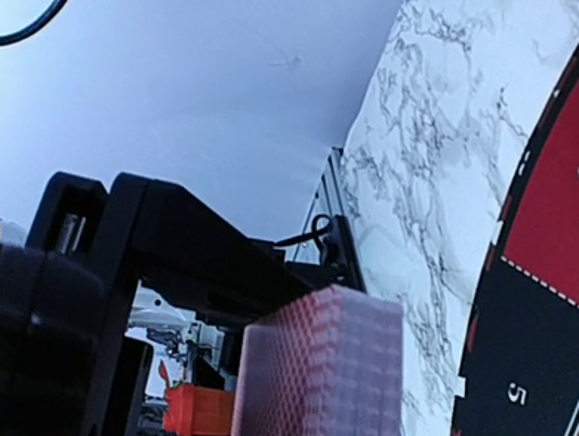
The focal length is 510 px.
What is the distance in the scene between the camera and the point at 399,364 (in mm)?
90

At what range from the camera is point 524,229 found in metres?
0.249

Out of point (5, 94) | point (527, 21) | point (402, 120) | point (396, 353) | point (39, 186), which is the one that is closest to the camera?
point (396, 353)

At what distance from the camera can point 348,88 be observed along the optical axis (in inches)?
23.78

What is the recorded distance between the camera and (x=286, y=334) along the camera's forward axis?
0.380 feet

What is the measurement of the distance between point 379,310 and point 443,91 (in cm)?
32.0

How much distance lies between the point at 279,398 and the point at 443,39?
0.355 metres

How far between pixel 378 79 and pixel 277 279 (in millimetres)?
440

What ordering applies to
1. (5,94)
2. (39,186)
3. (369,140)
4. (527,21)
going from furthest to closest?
(39,186) > (5,94) > (369,140) > (527,21)

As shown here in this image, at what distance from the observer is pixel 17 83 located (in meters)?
0.557

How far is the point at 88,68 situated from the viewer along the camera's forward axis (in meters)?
0.557

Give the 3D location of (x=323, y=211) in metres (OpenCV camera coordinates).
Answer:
(0.044, -0.008, 0.653)

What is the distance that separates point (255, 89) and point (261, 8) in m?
0.103

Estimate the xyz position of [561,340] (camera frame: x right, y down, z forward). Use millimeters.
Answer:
(125, 56, 207)

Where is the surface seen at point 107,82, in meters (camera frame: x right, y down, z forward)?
(-0.218, -0.161, 0.571)

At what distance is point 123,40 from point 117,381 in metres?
0.484

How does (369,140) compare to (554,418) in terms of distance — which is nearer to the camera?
(554,418)

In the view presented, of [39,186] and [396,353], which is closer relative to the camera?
[396,353]

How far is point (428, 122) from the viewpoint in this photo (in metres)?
0.393

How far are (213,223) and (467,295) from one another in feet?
0.712

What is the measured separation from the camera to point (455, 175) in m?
0.339

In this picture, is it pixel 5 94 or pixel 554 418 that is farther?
pixel 5 94

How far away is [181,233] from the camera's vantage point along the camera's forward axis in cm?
12.5
